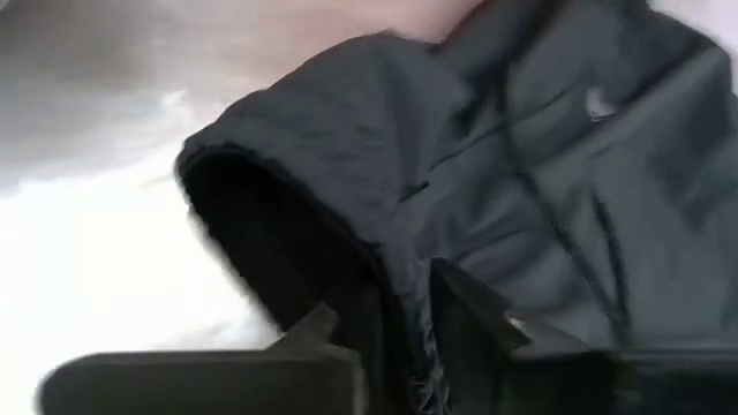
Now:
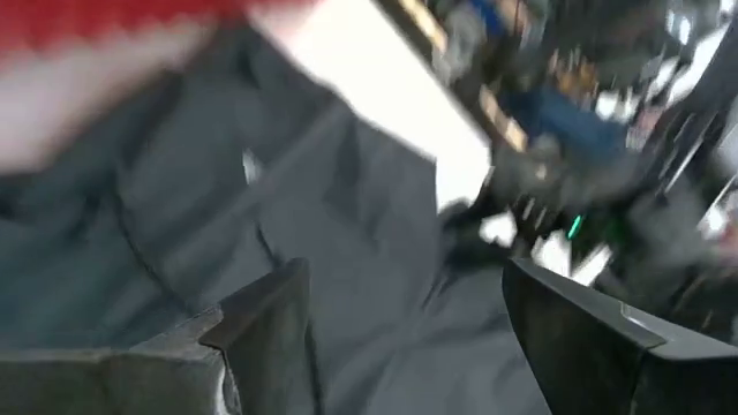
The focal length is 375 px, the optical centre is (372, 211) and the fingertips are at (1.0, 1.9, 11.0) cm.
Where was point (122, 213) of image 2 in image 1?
[504, 114]
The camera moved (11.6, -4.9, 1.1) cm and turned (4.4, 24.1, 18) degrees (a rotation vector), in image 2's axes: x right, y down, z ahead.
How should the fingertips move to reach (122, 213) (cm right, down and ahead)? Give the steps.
Match in image 1: (504, 114)
Lens distortion: small
With the camera's turn undone = (504, 114) rotated by (-4.4, -24.1, -18) degrees = (313, 137)
Parallax in x = 313 - 122 = 191 px
Pixels from centre = 313 - 372 = -59 px
Depth = (focal length * move right - pixels from centre * move ahead) / parallax = (375 * 11.6 - (-59) * 1.1) / 191 = (4350 - (-64.9)) / 191 = 4414.9 / 191 = 23.1 cm
Right of the camera ~ -15.6 cm
Down from the camera ~ 0.2 cm
Offset = (right, down, depth) - fingertips = (-15.6, 0.2, 23.1) - (1.0, 1.9, 11.0) = (-16.6, -1.7, 12.1) cm
Between the fingers? no
